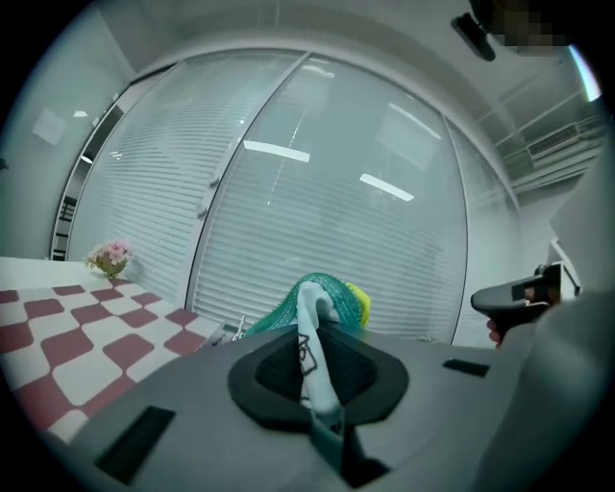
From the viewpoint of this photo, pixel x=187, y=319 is 0.27 m away.
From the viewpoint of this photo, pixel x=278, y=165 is 0.42 m away.
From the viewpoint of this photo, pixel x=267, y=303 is 0.37 m away.
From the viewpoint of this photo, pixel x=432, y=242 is 0.49 m away.
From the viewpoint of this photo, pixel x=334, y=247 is 0.42 m away.
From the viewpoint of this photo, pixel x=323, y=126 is 0.46 m away.
